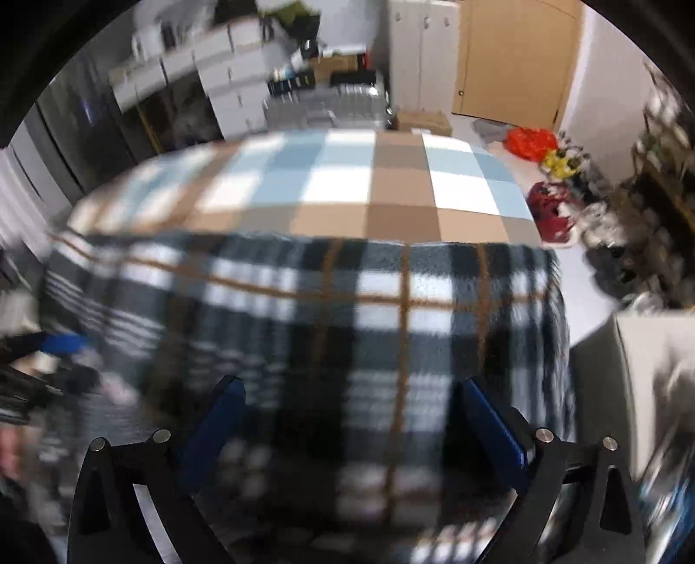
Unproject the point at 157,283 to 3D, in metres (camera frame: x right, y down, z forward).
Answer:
(-0.132, -0.010, 0.141)

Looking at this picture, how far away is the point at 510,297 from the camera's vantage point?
0.120 m

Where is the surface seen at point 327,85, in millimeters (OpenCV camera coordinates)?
(-107, -774, 743)

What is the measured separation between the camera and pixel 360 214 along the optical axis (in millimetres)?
227

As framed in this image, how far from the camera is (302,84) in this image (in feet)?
2.378

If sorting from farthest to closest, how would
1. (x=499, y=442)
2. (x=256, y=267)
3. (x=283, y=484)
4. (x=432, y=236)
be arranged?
(x=432, y=236) > (x=256, y=267) > (x=283, y=484) > (x=499, y=442)

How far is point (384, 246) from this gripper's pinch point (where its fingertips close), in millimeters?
69

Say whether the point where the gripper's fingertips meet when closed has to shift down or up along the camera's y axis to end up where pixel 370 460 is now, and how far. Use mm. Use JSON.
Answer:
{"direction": "down", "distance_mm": 37}

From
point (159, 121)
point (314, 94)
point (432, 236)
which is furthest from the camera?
point (159, 121)

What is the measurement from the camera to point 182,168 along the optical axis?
1.003 feet

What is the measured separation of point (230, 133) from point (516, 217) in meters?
1.377

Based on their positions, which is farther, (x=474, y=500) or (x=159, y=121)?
(x=159, y=121)

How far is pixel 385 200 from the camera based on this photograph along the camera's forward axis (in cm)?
23.7

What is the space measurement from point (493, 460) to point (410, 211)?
0.205m

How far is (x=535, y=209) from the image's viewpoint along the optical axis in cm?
70.8

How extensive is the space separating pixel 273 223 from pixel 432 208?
0.474 feet

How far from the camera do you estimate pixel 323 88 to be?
2.417 feet

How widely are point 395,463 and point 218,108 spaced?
56.56 inches

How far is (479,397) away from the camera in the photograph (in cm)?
9.3

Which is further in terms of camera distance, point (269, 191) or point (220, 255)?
point (269, 191)

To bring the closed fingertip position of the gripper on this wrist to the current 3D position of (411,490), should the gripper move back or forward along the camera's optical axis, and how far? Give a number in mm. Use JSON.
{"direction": "back", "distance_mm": 33}

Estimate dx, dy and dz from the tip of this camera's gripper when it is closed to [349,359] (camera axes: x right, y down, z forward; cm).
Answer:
(-0.4, -0.7, -0.5)

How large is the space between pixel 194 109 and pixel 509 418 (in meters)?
1.676

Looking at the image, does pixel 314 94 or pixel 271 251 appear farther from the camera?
pixel 314 94

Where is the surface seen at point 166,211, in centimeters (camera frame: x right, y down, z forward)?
(-23.1, -10.4, 25.2)

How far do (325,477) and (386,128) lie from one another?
1.107 m

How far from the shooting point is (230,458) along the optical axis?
10.5 cm
